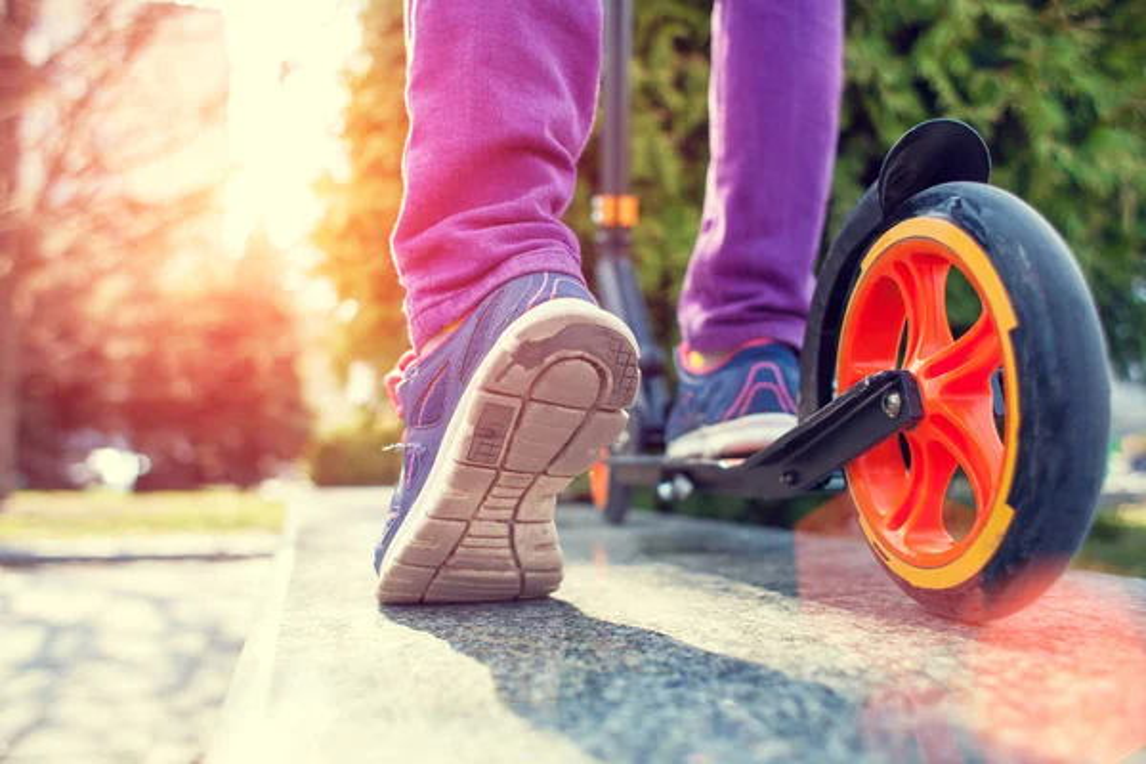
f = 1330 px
Prompt: What is the direct line distance between the orange wheel hub seen at (944, 390) and the scooter wheel seen at (978, 402) (centimetres)?
Response: 1.7 centimetres

Prompt: Can you tell how far the scooter wheel seen at (978, 402) is from the camera (centimetres)?
Response: 65.2 centimetres

Prompt: Please tell me the depth of the black rubber tire seen at (1041, 398) as seen from the camera. (Unit: centimetres)
Response: 57.3 centimetres

Prompt: Need depth of the orange wheel hub seen at (944, 390) from the camera. (Unit: centimetres)
Response: 65.7 centimetres

Prompt: distance camera the sneaker seen at (501, 442)
(Unit: centimetres)
Response: 64.7 centimetres

